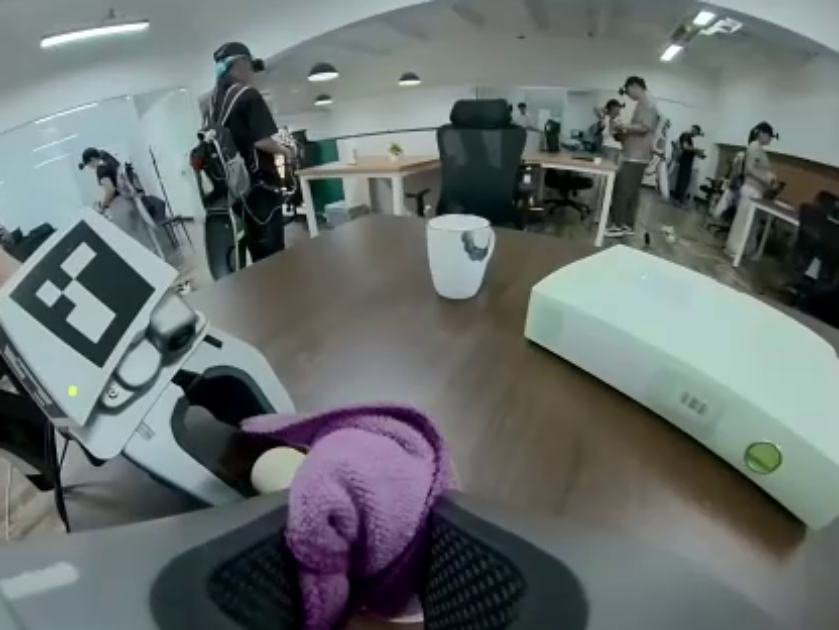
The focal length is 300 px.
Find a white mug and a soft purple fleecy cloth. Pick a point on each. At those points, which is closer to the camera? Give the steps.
White mug: pixel (462, 241), depth ≈ 33.1 cm
Soft purple fleecy cloth: pixel (368, 481), depth ≈ 8.1 cm
Comparison: 8.1 < 33.1
Closer to the camera: soft purple fleecy cloth
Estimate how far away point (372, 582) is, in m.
0.084
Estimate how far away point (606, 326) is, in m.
0.217
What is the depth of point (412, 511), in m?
0.085
